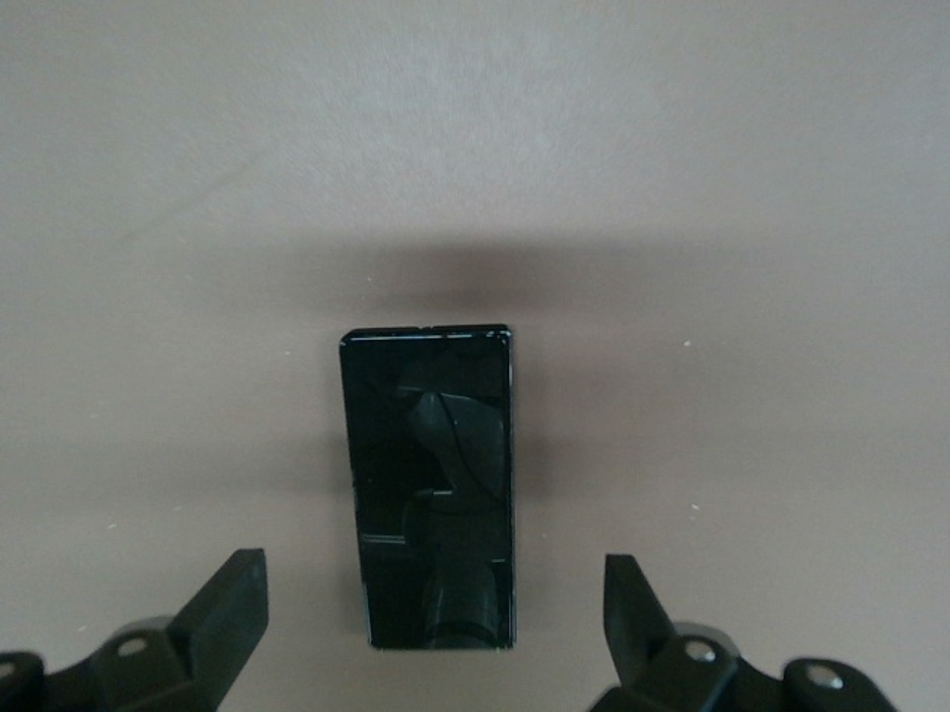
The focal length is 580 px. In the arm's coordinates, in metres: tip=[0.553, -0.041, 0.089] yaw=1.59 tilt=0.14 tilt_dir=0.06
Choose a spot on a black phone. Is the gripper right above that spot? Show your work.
Black phone: pixel (426, 392)
Where the gripper would land: (450, 448)
Gap right in the picture: about -0.009 m
Gap up in the picture: about 0.025 m
Picture right, in the arm's axes = (cos(yaw), sin(yaw)) = (cos(1.59), sin(1.59)) = (-0.019, 1.000)
Picture up, in the arm's axes = (-sin(yaw), cos(yaw)) = (-1.000, -0.019)
Move = gap right * picture right + gap up * picture up = -0.009 * (-0.019, 1.000) + 0.025 * (-1.000, -0.019) = (-0.025, -0.009) m
Goal = tip + move = (0.553, -0.041) + (-0.025, -0.009) = (0.528, -0.050) m
Length of the move = sqrt((-0.025)^2 + (-0.009)^2) = 0.027 m
Lined up (within 0.02 m)? 0.027 >= 0.02, so no
